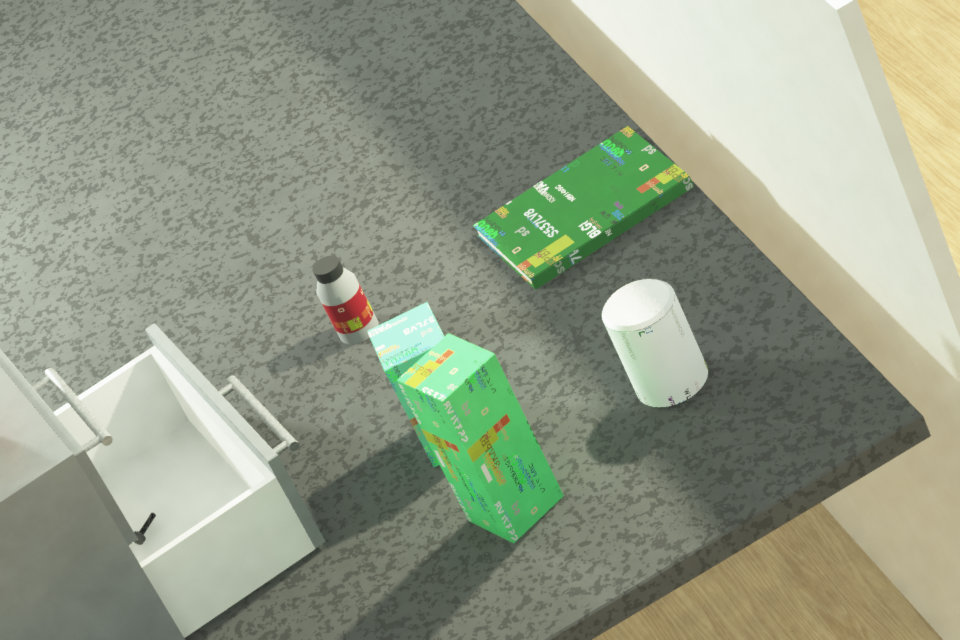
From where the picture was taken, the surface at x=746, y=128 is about 3.48 m away.
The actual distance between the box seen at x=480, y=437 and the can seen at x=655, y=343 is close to 0.21 m.
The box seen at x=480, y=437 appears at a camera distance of 3.18 m.
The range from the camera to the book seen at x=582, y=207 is 3.59 m.
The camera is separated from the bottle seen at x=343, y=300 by 3.55 m.
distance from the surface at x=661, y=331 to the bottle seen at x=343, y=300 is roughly 0.43 m
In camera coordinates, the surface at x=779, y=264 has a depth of 3.70 m.
